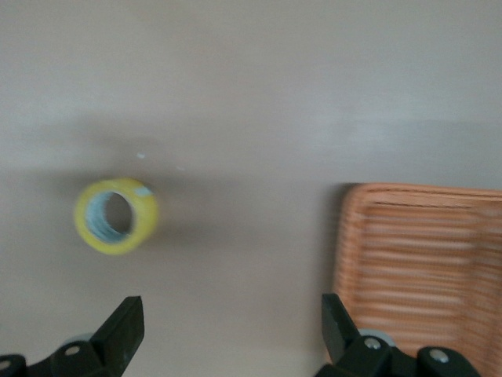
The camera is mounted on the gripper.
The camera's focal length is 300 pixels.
Query: If the arm reached for the image centre instead of the tape at (95,229), which way would it need to shift to reach the tape at (95,229), left or right?
Result: Left
Query: Sliding the reddish-brown basket at (419,267) straight sideways out of the frame, which way is the shorter trip, right or left?
Result: Right
